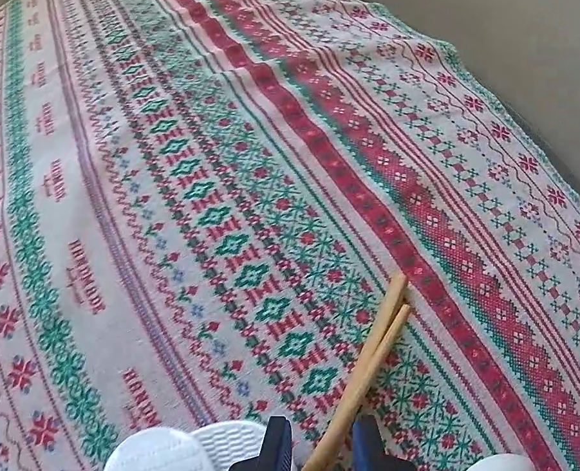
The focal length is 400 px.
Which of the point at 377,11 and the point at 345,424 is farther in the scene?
the point at 377,11

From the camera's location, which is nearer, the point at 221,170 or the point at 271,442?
the point at 271,442

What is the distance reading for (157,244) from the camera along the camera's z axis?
0.598 ft

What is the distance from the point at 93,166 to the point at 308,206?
0.12m

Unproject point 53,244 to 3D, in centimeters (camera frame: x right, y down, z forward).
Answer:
(-12.1, -0.2, 17.9)

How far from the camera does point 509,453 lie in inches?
5.54

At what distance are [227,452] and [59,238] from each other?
13.5 centimetres

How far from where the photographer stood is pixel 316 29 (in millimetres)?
295

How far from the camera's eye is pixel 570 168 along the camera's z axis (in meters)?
0.59

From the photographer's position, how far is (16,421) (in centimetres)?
13.4

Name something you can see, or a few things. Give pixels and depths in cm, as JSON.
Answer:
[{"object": "patterned tablecloth", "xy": [206, 145], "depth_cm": 21.4}]

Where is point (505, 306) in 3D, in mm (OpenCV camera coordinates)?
(110, 32, 179)

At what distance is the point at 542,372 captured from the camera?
16.2 centimetres

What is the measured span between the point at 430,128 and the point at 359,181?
0.07 meters

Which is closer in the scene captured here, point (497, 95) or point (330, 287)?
point (330, 287)

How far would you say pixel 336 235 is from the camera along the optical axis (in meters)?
0.19

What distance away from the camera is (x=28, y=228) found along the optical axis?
0.603ft

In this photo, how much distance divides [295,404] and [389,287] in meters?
0.07
